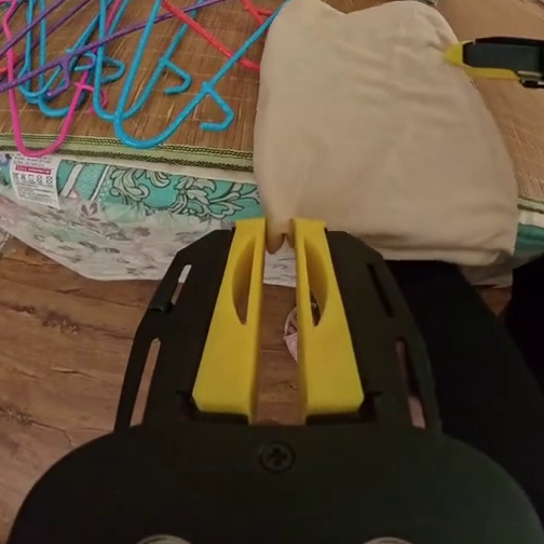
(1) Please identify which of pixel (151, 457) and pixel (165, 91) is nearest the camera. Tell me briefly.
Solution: That would be pixel (151, 457).
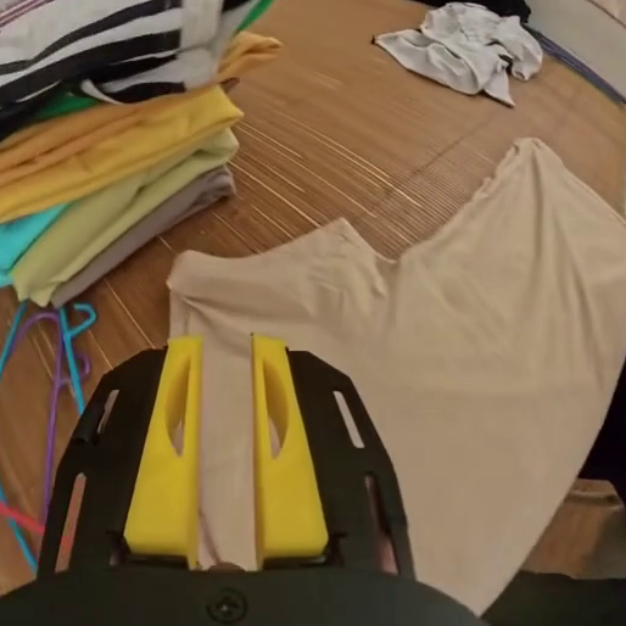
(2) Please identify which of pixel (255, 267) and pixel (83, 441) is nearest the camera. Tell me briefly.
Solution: That would be pixel (83, 441).
